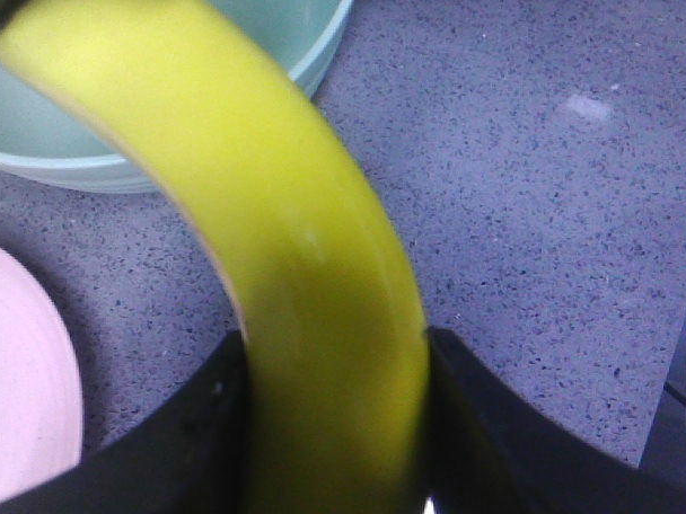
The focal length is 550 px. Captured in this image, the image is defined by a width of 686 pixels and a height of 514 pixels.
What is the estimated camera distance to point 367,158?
0.28 m

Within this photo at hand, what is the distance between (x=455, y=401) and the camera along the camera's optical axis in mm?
87

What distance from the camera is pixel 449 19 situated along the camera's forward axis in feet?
1.01

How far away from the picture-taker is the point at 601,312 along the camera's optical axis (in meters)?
0.26

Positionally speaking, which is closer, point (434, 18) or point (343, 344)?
point (343, 344)

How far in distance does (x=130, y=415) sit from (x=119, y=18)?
0.20 meters

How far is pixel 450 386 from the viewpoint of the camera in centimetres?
9.0

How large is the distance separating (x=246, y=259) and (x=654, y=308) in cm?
23.5

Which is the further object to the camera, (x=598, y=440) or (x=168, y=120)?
(x=598, y=440)

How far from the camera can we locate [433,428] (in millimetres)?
76

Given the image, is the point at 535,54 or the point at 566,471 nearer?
the point at 566,471

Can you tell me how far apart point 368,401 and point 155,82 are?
5.9 centimetres

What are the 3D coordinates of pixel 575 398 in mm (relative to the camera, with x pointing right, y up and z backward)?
(102, -62, -249)

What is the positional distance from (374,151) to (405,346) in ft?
0.66

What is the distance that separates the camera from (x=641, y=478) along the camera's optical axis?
6.8 centimetres

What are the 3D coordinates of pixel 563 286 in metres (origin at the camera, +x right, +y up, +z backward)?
(0.103, -0.014, -0.263)

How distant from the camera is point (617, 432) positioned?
245 mm

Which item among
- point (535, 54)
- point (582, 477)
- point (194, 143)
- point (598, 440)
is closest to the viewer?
point (582, 477)

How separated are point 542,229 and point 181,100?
222 millimetres

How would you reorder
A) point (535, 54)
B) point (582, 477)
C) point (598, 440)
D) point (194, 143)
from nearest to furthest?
point (582, 477), point (194, 143), point (598, 440), point (535, 54)

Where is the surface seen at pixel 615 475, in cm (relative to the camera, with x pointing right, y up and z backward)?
(3.2, -2.6, -6.8)

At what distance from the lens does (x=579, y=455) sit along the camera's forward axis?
0.07m

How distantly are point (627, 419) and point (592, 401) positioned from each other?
1.6 centimetres
